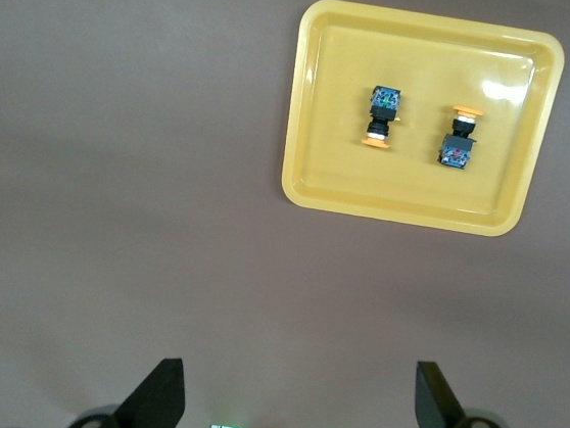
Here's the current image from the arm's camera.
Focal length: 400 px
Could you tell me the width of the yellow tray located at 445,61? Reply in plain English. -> Best guess: 333 mm.
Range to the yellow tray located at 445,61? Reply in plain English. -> It's about 519 mm away.
